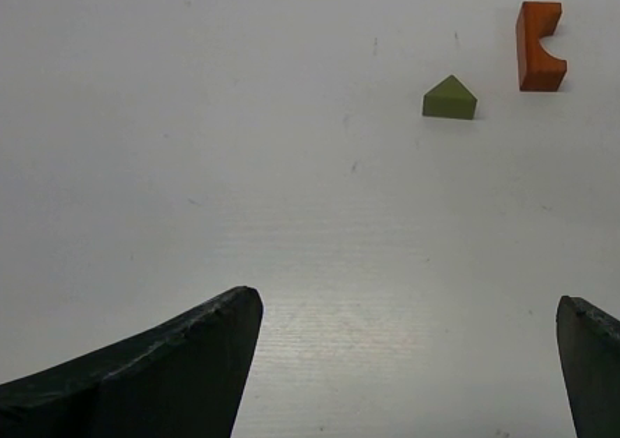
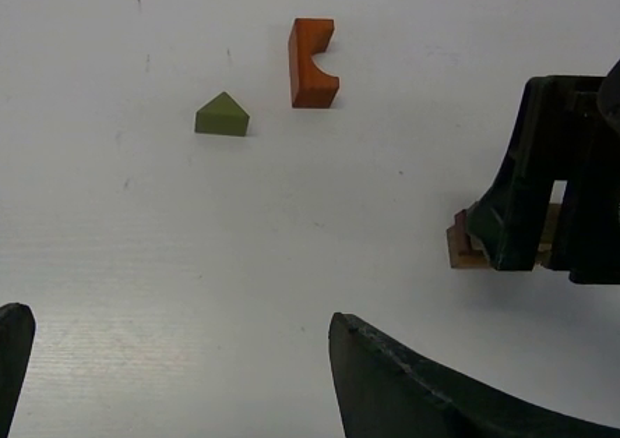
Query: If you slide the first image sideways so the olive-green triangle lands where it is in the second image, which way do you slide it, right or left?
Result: Left
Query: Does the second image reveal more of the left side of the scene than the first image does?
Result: No
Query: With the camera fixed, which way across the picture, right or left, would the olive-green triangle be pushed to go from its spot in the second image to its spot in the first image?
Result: Right
